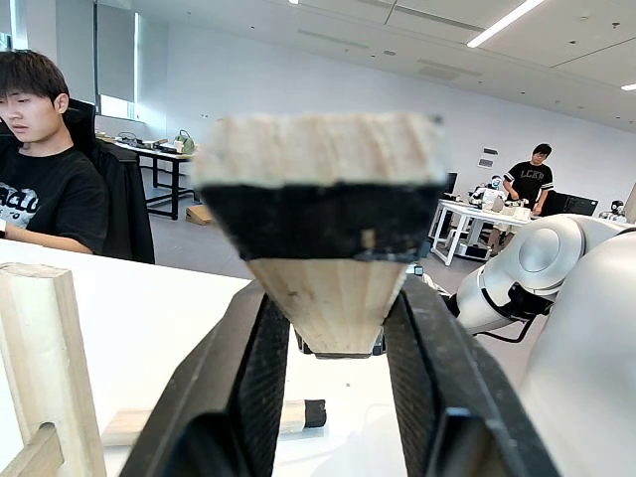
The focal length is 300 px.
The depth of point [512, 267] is 33.1 cm.
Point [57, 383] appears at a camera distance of 18.0 cm.
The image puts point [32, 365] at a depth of 17.3 cm.
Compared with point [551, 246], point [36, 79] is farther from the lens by 46.4 cm.
